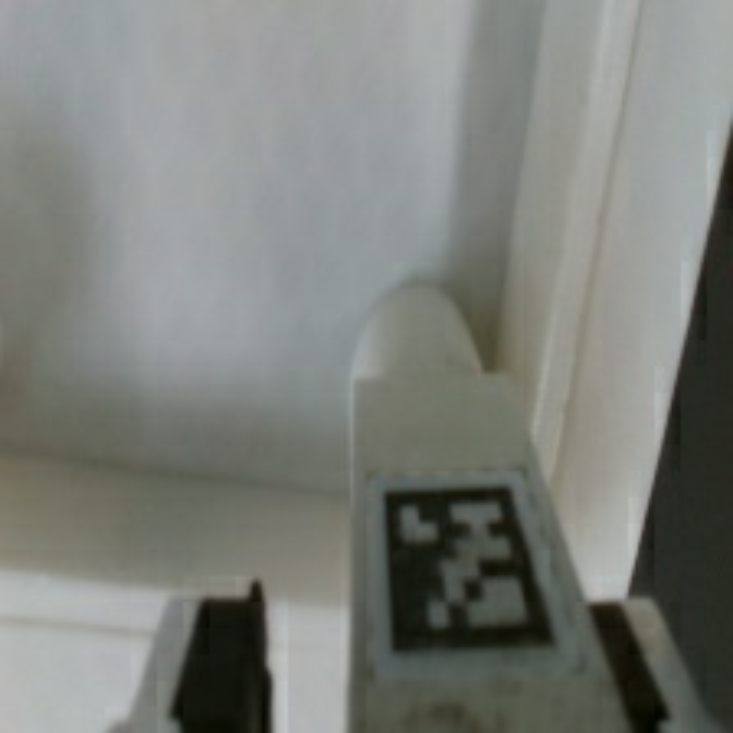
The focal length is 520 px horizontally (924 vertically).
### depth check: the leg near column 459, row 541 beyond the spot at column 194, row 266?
no

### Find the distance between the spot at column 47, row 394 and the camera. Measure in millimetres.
The spot at column 47, row 394 sits about 124 mm away.

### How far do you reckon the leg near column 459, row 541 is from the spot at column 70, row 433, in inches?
Around 4.0 in.

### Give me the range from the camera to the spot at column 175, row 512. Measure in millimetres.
That's 124 mm.

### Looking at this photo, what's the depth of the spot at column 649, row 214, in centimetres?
It's about 9.6 cm away.

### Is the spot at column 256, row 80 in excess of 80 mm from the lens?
yes

